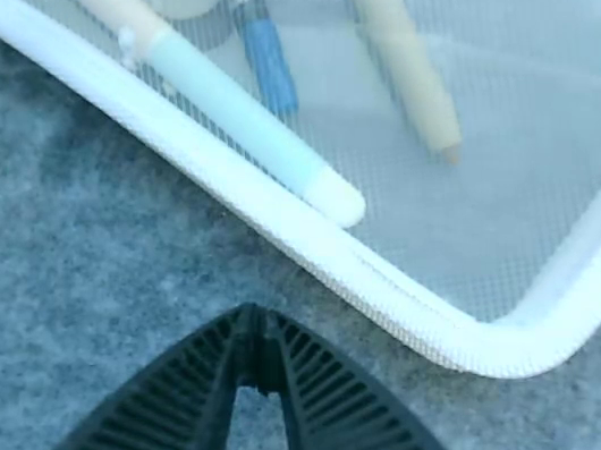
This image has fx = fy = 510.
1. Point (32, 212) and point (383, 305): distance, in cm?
It comes to 10.2 cm.
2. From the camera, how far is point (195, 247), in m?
The camera is 0.143 m from point (195, 247).
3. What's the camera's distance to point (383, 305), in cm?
The camera is 11.8 cm from point (383, 305).
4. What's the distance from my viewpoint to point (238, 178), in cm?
Depth: 12.4 cm.
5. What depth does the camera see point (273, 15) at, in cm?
Depth: 15.2 cm.
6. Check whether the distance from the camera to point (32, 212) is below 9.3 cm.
no
